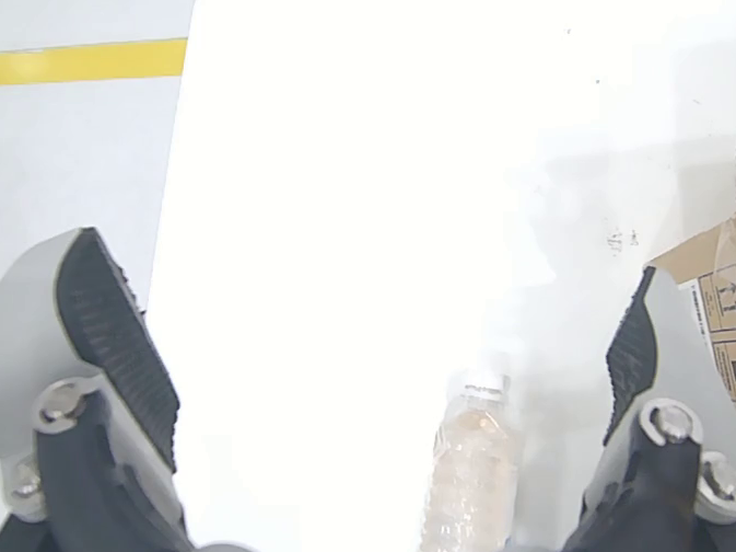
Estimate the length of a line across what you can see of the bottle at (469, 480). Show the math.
Real span ≈ 6.7 cm
Opposite edges: (430, 474), (516, 488)
Span in the image = sqrt((516 - 430)^2 + (488 - 474)^2) = 87 px
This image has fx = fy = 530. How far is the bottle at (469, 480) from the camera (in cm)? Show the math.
Distance = focal length * real span / span in the image = 530 * 6.7 / 87 = 40.8 cm
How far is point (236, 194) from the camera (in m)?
0.486
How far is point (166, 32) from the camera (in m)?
1.266
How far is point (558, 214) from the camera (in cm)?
43.6
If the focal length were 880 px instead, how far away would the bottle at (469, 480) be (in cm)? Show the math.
Distance = focal length * real span / span in the image = 880 * 6.7 / 87 = 67.8 cm
